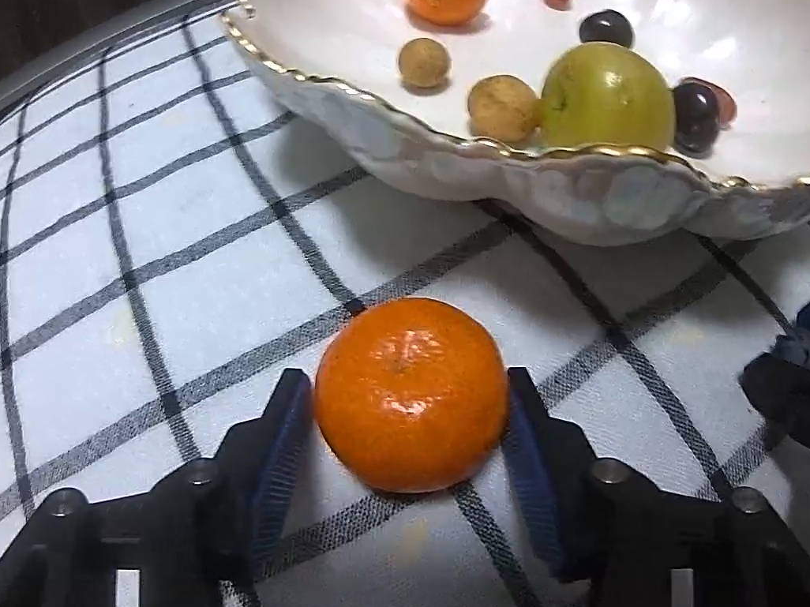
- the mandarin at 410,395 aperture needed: 4.3 centimeters
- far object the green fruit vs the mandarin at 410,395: The green fruit
